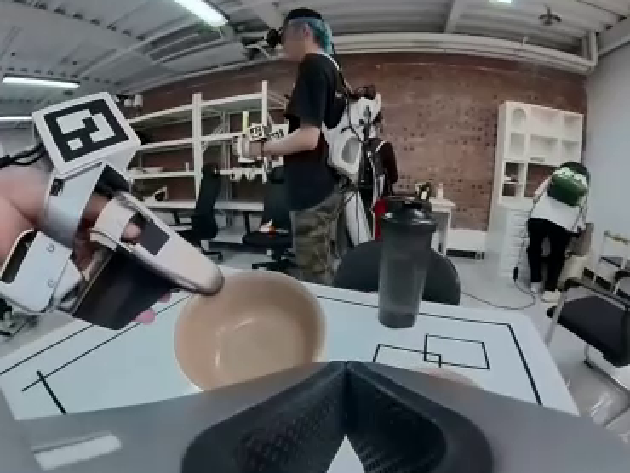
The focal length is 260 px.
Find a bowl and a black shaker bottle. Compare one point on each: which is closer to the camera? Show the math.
Bowl: pixel (263, 324), depth ≈ 22.1 cm
Black shaker bottle: pixel (409, 225), depth ≈ 36.5 cm
Comparison: 22.1 < 36.5
Closer to the camera: bowl
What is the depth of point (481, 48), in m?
2.349
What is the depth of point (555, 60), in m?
2.135
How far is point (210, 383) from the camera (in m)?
0.171
